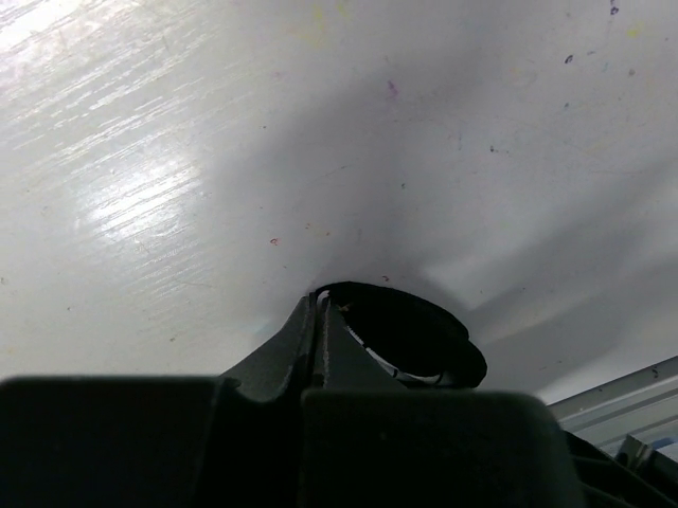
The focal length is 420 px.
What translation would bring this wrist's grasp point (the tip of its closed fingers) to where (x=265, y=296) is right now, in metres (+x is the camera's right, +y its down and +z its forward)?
(-0.020, -0.003, -0.002)

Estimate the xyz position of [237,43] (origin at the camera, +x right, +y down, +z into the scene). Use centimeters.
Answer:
(-2.5, -5.3, 10.2)

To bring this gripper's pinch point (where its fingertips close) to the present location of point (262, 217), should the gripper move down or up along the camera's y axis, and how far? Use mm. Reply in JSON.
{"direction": "up", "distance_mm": 30}

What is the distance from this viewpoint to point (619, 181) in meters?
0.143

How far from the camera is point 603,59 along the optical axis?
0.118 metres

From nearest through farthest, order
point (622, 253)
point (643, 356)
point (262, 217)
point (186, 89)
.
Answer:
point (186, 89)
point (262, 217)
point (622, 253)
point (643, 356)

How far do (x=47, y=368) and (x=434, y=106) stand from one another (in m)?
0.163

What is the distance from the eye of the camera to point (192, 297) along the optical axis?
0.143 m

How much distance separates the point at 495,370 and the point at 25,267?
0.620 feet

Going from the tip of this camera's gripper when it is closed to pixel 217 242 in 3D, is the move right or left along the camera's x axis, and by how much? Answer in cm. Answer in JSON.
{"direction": "left", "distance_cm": 3.2}

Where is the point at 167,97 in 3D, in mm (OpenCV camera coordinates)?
(-44, -41, 106)

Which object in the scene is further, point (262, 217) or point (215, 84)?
point (262, 217)

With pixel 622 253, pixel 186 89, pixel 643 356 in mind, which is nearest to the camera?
pixel 186 89

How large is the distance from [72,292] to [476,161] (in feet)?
0.450

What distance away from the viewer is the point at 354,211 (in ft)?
0.438

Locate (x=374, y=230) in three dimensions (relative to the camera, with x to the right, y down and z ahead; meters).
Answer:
(0.012, -0.009, 0.139)

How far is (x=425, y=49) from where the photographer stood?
0.358 ft

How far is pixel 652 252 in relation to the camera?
0.164 meters

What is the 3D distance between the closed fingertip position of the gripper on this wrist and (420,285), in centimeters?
3.8

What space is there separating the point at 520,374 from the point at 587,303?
0.046m

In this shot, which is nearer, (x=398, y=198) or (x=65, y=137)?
(x=65, y=137)

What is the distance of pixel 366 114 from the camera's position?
117 millimetres

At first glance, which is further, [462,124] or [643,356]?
[643,356]

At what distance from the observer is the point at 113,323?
0.473ft

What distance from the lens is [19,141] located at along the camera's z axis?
107 mm

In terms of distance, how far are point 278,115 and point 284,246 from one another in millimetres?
42
